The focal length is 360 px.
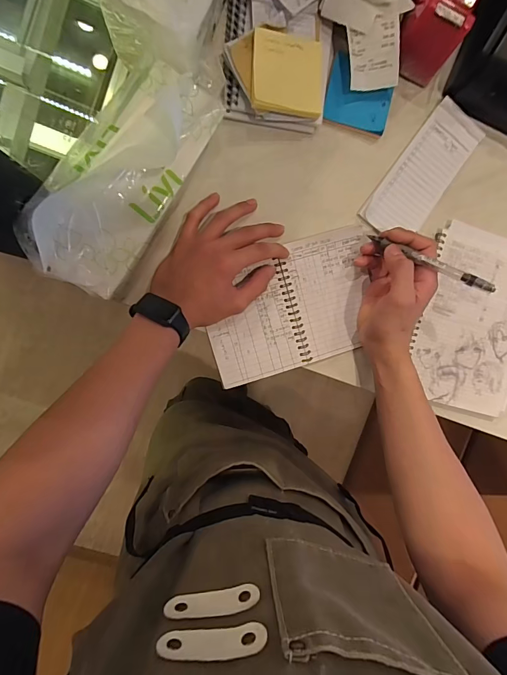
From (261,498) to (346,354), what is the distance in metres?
0.198

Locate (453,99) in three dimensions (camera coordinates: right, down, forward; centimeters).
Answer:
(23.5, -28.1, 42.7)

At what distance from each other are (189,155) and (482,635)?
0.496 metres

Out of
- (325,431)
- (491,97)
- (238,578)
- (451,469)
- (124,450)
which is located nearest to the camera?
(238,578)

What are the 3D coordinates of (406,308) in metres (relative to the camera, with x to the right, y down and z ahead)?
(0.156, -0.030, 0.369)

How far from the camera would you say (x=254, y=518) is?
35.3 centimetres

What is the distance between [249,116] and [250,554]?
1.439ft

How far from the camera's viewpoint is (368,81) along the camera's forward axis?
0.406m

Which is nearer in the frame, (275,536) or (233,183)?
(275,536)

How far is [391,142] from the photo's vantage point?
438 mm

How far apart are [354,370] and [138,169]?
33.1cm

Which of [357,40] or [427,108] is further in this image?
[427,108]

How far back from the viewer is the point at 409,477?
0.376m

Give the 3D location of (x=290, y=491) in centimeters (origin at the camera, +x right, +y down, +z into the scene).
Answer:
(4.2, 17.4, 41.0)

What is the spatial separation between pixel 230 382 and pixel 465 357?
302 millimetres

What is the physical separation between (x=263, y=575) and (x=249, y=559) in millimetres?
22

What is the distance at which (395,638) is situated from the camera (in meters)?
0.225

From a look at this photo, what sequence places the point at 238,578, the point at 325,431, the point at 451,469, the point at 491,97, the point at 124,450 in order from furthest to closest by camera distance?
the point at 325,431, the point at 491,97, the point at 451,469, the point at 124,450, the point at 238,578

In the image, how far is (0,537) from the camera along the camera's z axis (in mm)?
215

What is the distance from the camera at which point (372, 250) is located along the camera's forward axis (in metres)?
0.409

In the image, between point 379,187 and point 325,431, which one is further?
point 325,431

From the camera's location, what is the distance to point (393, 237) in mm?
390

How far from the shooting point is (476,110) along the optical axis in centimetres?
43.3
